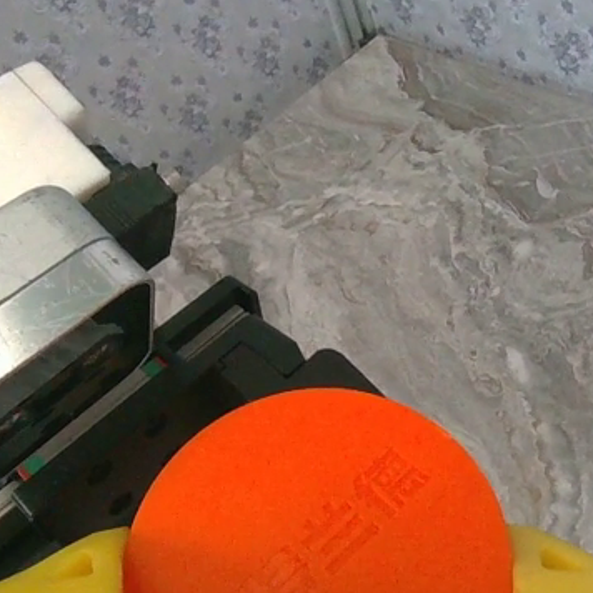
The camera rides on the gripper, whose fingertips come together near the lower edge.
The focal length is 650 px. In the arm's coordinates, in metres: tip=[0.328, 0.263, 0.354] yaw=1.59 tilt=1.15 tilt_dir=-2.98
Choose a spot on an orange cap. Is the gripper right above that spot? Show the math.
Orange cap: at (317, 558)
Where the gripper would land: (314, 573)
Error right in the picture ≈ 0.005 m
Error up in the picture ≈ -0.004 m
Picture right, in the arm's axes = (cos(yaw), sin(yaw)) = (cos(1.59), sin(1.59)) = (-0.019, 1.000)
Picture up, in the arm's axes = (-sin(yaw), cos(yaw)) = (-1.000, -0.019)
Move = error right · picture right + error up · picture up = 0.005 · (-0.019, 1.000) + (-0.004) · (-1.000, -0.019) = (0.004, 0.005) m
Goal = tip + move = (0.328, 0.263) + (0.004, 0.005) = (0.332, 0.268) m
Length of the move = √(0.004² + 0.005²) = 0.006 m
Lined up (within 0.02 m)? 0.006 < 0.02, so yes
